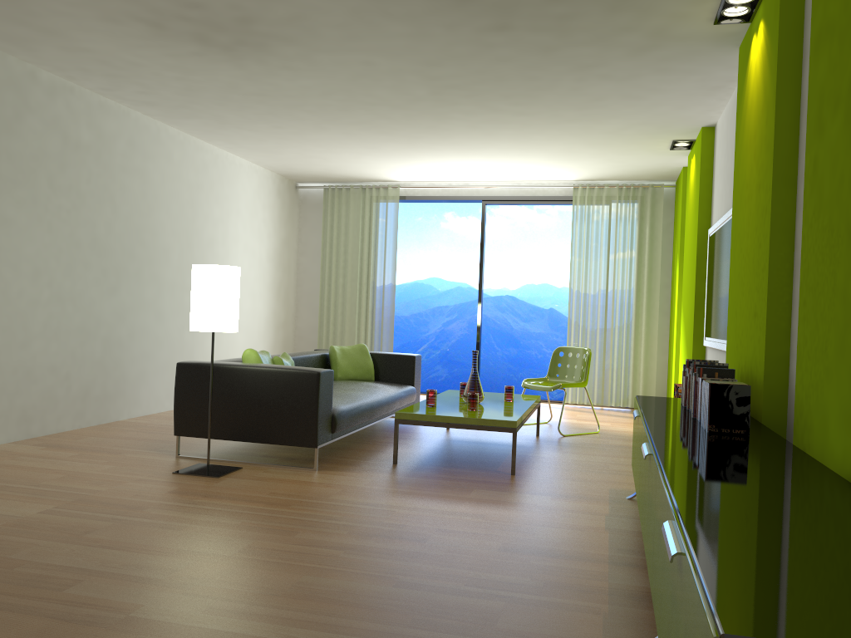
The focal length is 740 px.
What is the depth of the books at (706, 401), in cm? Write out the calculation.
Edges: (732, 378), (699, 422)
Actual size ≈ 23.9 cm
Apparent size = √((732 - 699)² + (422 - 378)²) = 55 px
Distance = focal length × actual size / apparent size = 740 × 23.9 / 55 = 321.6 cm
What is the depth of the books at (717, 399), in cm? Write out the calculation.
Edges: (720, 378), (720, 425)
Actual size ≈ 20.7 cm
Apparent size = 425 - 378 = 47 px
Distance = focal length × actual size / apparent size = 740 × 20.7 / 47 = 325.9 cm
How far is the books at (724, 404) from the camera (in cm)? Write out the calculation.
Edges: (724, 380), (724, 428)
Actual size ≈ 19.9 cm
Apparent size = 428 - 380 = 48 px
Distance = focal length × actual size / apparent size = 740 × 19.9 / 48 = 306.8 cm
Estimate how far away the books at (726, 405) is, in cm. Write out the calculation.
Edges: (725, 380), (725, 428)
Actual size ≈ 19.7 cm
Apparent size = 428 - 380 = 48 px
Distance = focal length × actual size / apparent size = 740 × 19.7 / 48 = 303.7 cm
